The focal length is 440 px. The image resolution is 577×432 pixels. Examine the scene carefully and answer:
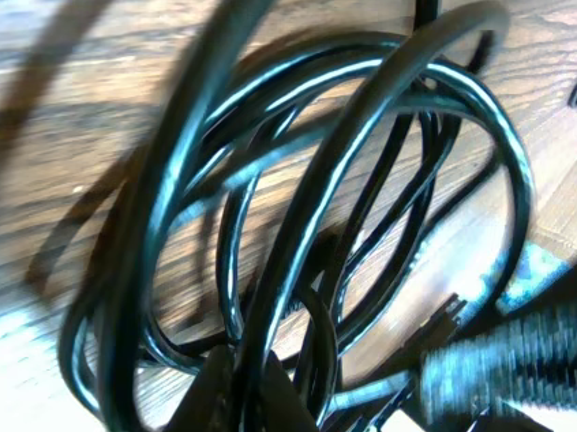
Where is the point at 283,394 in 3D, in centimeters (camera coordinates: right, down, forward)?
(-0.1, 2.8, 7.0)

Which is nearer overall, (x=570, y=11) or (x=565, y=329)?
(x=565, y=329)

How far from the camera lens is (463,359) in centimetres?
11.9

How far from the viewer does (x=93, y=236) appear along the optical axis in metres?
0.077

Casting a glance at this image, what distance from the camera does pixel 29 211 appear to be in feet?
0.209

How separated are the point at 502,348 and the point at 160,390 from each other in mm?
96

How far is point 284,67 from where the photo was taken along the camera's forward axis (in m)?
0.086

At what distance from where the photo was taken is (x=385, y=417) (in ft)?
1.596

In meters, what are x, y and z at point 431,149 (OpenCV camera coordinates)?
(0.052, -0.024, 0.166)

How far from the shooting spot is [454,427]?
46.0cm

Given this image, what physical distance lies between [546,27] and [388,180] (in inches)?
4.57

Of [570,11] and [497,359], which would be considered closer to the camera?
[497,359]

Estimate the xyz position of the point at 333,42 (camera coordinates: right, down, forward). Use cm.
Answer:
(0.9, -3.6, 9.3)

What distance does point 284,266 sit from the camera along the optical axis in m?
0.080

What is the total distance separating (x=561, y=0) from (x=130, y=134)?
0.693 ft

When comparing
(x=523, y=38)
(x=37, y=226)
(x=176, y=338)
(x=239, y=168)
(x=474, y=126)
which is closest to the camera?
(x=37, y=226)

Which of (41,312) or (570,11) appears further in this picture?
(570,11)

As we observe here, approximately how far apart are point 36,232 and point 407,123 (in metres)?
0.111

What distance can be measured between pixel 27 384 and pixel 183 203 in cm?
4.9

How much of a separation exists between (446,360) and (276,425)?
2.83 inches

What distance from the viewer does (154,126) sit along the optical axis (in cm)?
7.3

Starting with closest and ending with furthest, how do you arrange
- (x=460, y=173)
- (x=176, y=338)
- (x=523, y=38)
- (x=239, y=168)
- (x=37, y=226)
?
1. (x=37, y=226)
2. (x=239, y=168)
3. (x=176, y=338)
4. (x=523, y=38)
5. (x=460, y=173)

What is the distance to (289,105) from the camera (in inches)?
3.58
